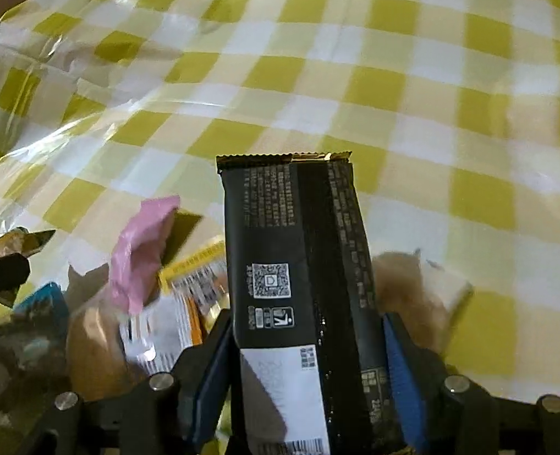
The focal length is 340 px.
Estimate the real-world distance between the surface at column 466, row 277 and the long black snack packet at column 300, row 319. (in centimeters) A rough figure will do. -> 14 centimetres.
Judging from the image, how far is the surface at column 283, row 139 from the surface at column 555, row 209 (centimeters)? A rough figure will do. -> 24 centimetres.
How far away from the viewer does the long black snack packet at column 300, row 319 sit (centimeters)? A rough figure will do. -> 11 centimetres.
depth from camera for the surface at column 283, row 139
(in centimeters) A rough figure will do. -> 29 centimetres.
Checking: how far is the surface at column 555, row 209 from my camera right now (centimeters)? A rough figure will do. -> 21 centimetres.
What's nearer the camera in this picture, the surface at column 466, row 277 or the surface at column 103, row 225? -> The surface at column 466, row 277.
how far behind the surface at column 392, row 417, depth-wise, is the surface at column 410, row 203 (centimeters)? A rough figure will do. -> 14 centimetres.
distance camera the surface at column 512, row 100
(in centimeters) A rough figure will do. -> 26 centimetres.
